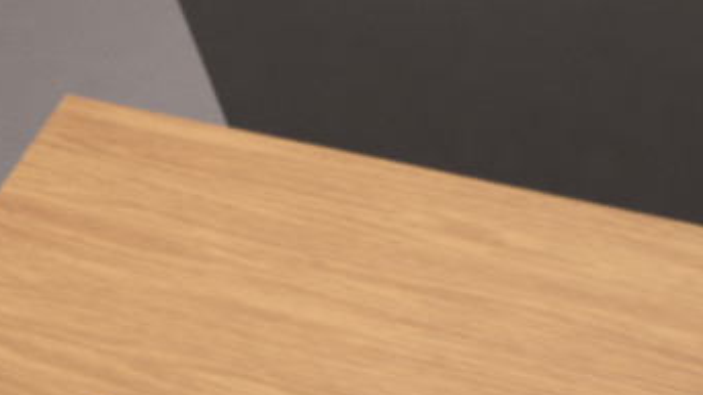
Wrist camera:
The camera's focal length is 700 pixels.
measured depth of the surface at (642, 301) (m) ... 0.438
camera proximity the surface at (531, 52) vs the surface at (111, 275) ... surface at (111, 275)
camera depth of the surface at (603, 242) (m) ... 0.464
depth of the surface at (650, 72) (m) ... 0.612
